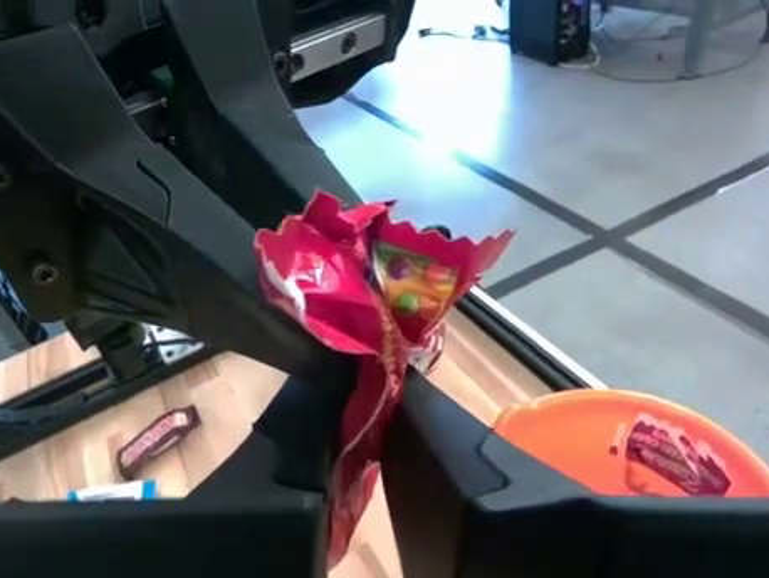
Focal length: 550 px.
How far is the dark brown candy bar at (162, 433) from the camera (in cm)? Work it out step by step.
Real span ≈ 9.4 cm
Edge pixels: (120, 469), (194, 408)
Apparent span = √((194 - 120)² + (469 - 408)²) = 96 px
Depth = focal length × real span / apparent span = 550 × 9.4 / 96 = 53.9 cm
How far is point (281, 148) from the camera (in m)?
0.10
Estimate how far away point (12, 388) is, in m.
0.71
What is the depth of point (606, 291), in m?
1.79
